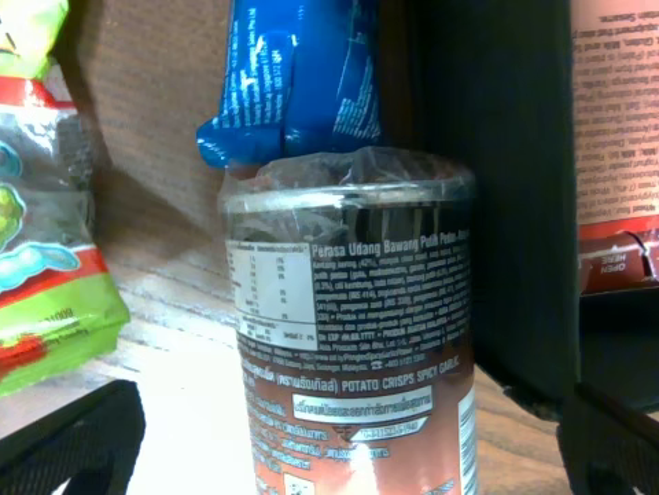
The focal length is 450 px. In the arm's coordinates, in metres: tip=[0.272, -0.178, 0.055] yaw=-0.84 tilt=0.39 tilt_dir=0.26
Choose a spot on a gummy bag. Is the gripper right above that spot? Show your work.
Gummy bag: pixel (15, 310)
Where the gripper would land: (340, 400)
Offset right in the picture ~ -0.074 m
Offset up in the picture ~ 0.017 m
Picture right, in the arm's axes = (cos(yaw), sin(yaw)) = (cos(-0.84), sin(-0.84)) = (0.667, -0.745)
Picture up, in the arm's axes = (-sin(yaw), cos(yaw)) = (0.745, 0.667)
Move = offset right * picture right + offset up * picture up = -0.074 * (0.667, -0.745) + 0.017 * (0.745, 0.667) = (-0.037, 0.066) m
New position = tip + move = (0.272, -0.178) + (-0.037, 0.066) = (0.235, -0.112) m
Distance to move = sqrt((-0.037)**2 + 0.066**2) = 0.076 m
Lined up (within 0.02 m)? 0.076 >= 0.02, so no
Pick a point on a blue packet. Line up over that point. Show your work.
Blue packet: pixel (298, 109)
Where the gripper would land: (340, 400)
Offset right in the picture ~ -0.007 m
Offset up in the picture ~ 0.069 m
Picture right, in the arm's axes = (cos(yaw), sin(yaw)) = (cos(-0.84), sin(-0.84)) = (0.667, -0.745)
Picture up, in the arm's axes = (-sin(yaw), cos(yaw)) = (0.745, 0.667)
Move = offset right * picture right + offset up * picture up = -0.007 * (0.667, -0.745) + 0.069 * (0.745, 0.667) = (0.047, 0.051) m
New position = tip + move = (0.272, -0.178) + (0.047, 0.051) = (0.319, -0.127) m
Distance to move = sqrt(0.047**2 + 0.051**2) = 0.069 m
Lined up already (within 0.02 m)? 0.069 >= 0.02, so no
